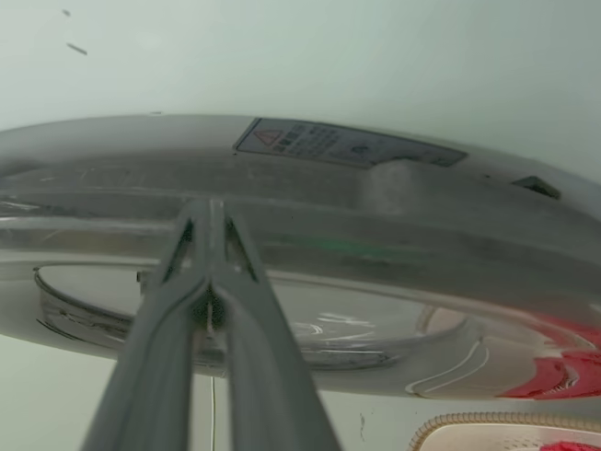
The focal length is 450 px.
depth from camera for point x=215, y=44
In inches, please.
That's 4.6 inches.
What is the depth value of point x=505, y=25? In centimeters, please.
Its depth is about 11.6 centimeters.
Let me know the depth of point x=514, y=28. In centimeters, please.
About 11.8 centimeters from the camera.
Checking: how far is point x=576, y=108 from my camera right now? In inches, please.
I'd say 5.7 inches.
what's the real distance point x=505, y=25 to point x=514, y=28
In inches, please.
My estimate is 0.1 inches.
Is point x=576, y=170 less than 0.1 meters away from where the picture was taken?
No
